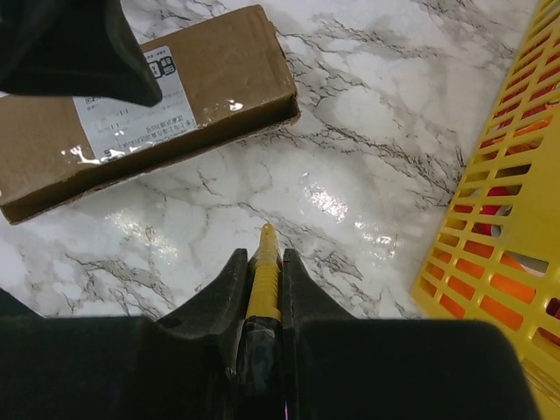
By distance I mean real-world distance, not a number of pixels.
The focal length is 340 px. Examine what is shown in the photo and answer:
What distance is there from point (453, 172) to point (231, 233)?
0.219 metres

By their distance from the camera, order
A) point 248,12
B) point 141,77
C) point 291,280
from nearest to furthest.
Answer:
point 291,280 < point 141,77 < point 248,12

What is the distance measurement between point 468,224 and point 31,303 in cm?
38.9

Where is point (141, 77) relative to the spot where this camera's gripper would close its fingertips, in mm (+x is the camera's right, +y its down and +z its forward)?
(-63, -86, 19)

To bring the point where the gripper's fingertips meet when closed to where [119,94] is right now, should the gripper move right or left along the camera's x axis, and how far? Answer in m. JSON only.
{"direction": "left", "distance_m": 0.080}

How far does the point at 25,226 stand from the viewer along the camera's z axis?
0.316 m

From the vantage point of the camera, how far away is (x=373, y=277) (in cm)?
32.7

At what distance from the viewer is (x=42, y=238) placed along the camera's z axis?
31.6 cm

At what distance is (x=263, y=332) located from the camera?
83mm

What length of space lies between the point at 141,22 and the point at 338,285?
30.6 centimetres

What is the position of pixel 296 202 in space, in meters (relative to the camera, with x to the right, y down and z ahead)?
(0.013, -0.009, 0.323)

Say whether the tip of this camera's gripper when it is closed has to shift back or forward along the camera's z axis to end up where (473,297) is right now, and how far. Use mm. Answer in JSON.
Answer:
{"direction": "forward", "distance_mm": 66}

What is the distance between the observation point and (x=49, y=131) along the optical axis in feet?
0.792

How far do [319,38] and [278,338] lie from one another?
0.307 m

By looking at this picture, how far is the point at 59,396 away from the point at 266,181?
0.294m

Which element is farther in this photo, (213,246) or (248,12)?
(213,246)

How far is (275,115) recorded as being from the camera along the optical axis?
0.901 ft

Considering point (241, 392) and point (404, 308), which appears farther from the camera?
point (404, 308)

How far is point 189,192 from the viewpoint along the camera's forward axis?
0.319 m

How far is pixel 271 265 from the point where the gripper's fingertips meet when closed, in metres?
0.026

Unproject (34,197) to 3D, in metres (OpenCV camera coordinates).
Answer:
(-0.183, -0.011, 0.250)

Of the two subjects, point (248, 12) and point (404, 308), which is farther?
point (404, 308)

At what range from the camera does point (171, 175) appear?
31.8 cm

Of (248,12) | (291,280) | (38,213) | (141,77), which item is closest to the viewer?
(291,280)

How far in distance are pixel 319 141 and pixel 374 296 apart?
0.511 feet

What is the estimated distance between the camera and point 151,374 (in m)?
0.040

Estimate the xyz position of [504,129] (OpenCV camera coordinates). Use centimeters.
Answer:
(17.7, -6.5, 27.1)
